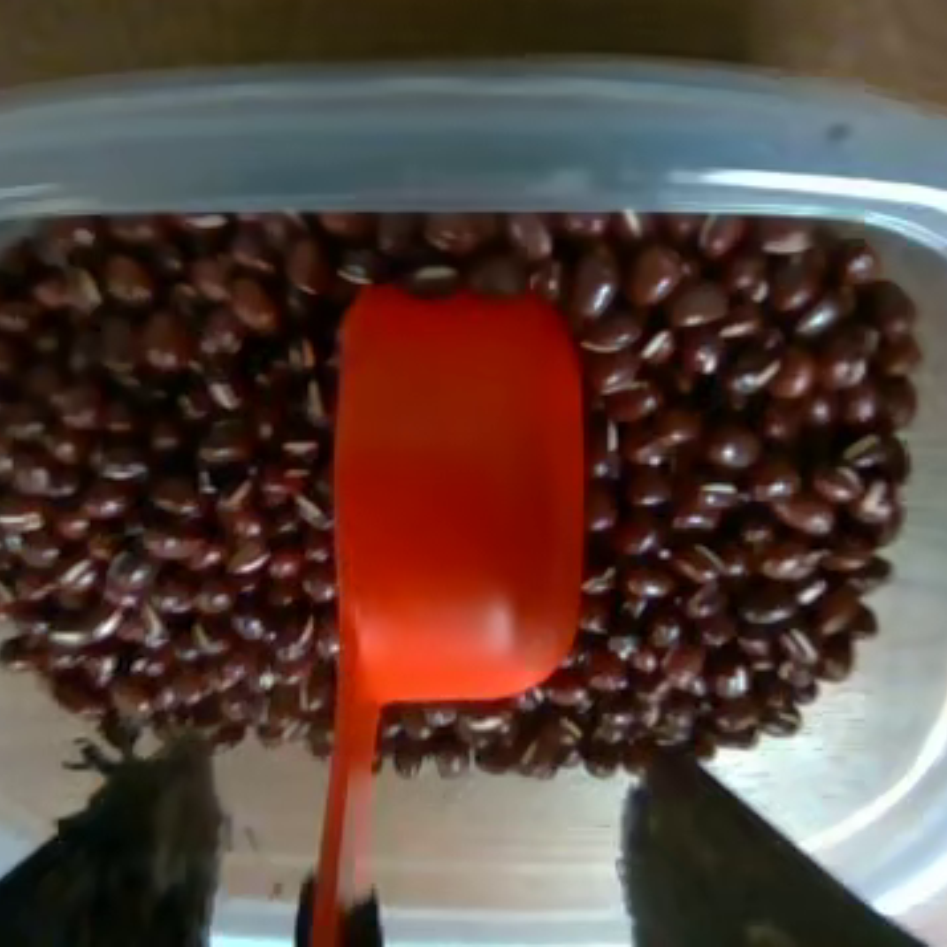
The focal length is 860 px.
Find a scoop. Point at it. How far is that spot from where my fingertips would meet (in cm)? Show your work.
Where the fingertips would meet: pixel (431, 784), depth ≈ 9.5 cm
Scoop: pixel (460, 380), depth ≈ 10.2 cm
Forward = object depth - fingertip depth = 10.2 - 9.5 = 0.7 cm
Right of the fingertips ≈ 0.3 cm
Down from the fingertips ≈ -4.5 cm
Total distance = √(forward² + right² + down²) = √(0.7² + 0.3² + (-4.5)²) = 4.6 cm
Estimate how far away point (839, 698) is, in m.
0.198
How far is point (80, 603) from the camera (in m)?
0.129
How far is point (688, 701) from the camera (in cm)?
13.4
